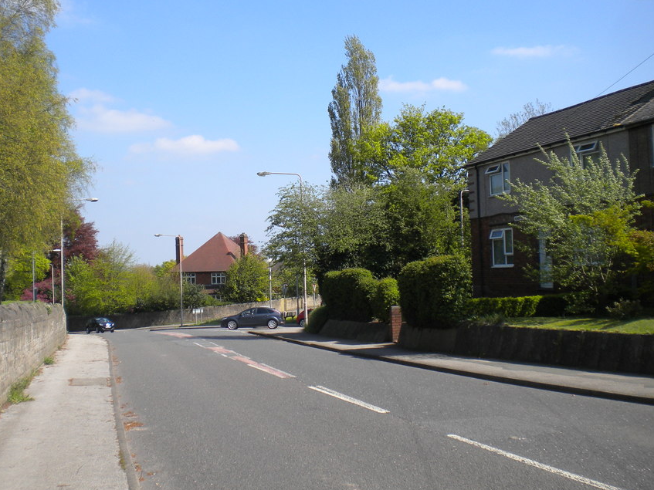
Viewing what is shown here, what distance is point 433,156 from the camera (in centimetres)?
5240

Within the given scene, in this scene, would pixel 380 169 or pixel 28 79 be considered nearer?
pixel 28 79

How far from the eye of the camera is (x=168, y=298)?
232 ft

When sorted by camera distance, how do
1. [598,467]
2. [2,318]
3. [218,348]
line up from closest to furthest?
1. [598,467]
2. [2,318]
3. [218,348]

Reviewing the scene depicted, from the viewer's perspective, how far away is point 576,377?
13129 mm

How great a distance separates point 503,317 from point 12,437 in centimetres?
1327

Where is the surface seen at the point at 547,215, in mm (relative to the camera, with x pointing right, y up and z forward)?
(6147, 820, 18494)

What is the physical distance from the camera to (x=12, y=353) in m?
12.6

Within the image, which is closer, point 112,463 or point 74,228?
point 112,463

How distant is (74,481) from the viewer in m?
6.52

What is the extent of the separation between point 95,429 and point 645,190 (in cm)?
1847

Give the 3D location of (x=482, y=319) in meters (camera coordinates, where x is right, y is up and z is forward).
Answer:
(4.33, -2.09, 18.41)

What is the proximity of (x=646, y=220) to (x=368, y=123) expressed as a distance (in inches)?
1502

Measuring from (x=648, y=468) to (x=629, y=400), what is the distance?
15.1 ft

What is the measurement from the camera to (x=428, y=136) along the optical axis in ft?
172

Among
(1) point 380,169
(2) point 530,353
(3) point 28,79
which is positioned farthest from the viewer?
(1) point 380,169

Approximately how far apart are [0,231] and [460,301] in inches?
539

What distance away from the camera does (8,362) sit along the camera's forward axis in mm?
11944

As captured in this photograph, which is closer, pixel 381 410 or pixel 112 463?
pixel 112 463

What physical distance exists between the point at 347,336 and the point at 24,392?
1623 cm

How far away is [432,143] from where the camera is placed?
52813 mm

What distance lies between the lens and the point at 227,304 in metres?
72.8

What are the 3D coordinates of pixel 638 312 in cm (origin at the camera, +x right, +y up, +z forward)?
(763, -165, 1627)
